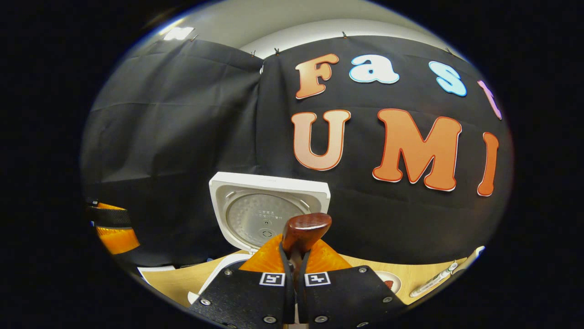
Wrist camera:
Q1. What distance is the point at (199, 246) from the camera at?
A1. It's roughly 61.4 cm from the lens.

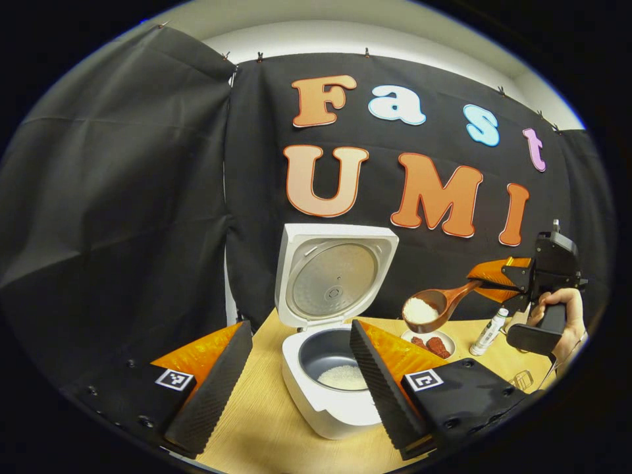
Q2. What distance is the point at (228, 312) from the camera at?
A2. It's roughly 92.2 cm from the lens.

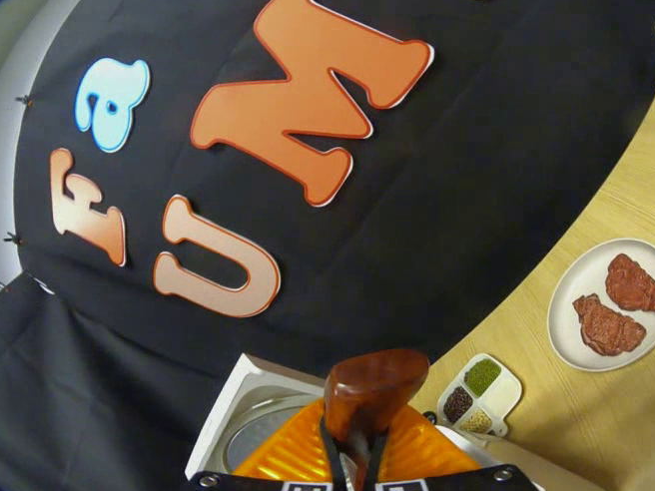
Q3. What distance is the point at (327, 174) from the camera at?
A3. It's roughly 53.9 cm from the lens.

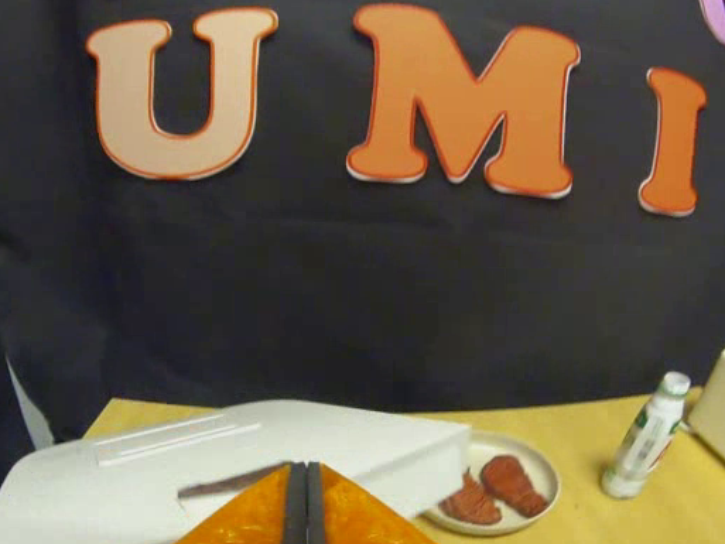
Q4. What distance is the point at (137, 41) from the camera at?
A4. It's roughly 56.8 cm from the lens.

